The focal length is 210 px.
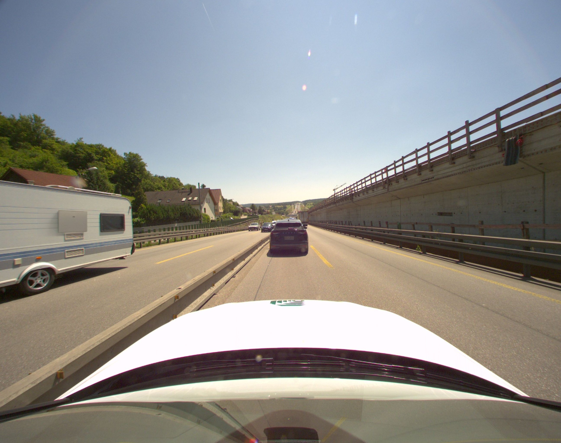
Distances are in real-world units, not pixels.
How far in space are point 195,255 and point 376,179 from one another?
17154 mm

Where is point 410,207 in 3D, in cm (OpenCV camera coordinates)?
(1002, -99, 1669)

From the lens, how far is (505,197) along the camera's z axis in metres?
9.46

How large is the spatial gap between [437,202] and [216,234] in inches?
930

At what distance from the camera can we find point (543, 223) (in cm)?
689

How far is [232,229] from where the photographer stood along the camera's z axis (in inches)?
1338

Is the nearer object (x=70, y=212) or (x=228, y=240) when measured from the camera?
(x=70, y=212)

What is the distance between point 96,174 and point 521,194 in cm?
3894

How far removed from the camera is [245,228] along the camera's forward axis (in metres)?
45.1

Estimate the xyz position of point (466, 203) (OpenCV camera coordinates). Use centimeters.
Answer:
(999, -92, 1151)

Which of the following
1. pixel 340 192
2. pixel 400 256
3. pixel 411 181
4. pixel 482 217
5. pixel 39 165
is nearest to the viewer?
pixel 400 256

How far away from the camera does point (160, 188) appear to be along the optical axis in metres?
72.4

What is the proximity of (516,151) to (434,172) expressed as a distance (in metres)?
4.67

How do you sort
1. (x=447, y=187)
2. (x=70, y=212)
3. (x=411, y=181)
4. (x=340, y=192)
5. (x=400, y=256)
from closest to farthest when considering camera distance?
(x=70, y=212)
(x=400, y=256)
(x=447, y=187)
(x=411, y=181)
(x=340, y=192)

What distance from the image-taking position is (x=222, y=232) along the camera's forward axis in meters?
29.5

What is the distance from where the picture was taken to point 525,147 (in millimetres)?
7680

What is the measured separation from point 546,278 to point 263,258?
8.21 meters

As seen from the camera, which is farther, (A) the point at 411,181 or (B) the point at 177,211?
(B) the point at 177,211

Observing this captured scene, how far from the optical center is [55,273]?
16.6ft

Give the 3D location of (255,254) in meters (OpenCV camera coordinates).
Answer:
(-1.31, 1.50, 9.46)

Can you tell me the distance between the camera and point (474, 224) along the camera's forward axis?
9371mm

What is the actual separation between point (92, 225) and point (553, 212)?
15.6 m

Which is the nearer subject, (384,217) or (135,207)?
(135,207)
